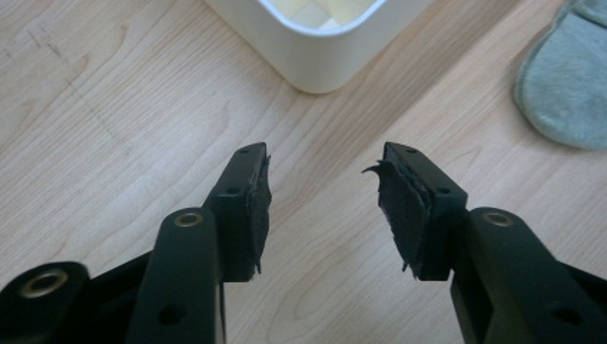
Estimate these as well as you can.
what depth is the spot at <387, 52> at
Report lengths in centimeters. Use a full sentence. In camera coordinates, the spot at <387, 52> has a depth of 20.8 cm.
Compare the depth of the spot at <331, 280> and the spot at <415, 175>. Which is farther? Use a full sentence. Between the spot at <331, 280> and the spot at <415, 175>, the greater distance from the camera belongs to the spot at <331, 280>.
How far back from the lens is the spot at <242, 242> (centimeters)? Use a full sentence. From the lens, the spot at <242, 242> is about 8.2 cm away.
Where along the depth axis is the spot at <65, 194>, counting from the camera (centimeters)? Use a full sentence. The range from the camera to the spot at <65, 194> is 19.7 cm.
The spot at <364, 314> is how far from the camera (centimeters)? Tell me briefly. The spot at <364, 314> sits 18.0 cm from the camera.
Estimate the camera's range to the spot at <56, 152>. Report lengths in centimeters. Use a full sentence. The spot at <56, 152> has a depth from the camera of 20.2 cm.
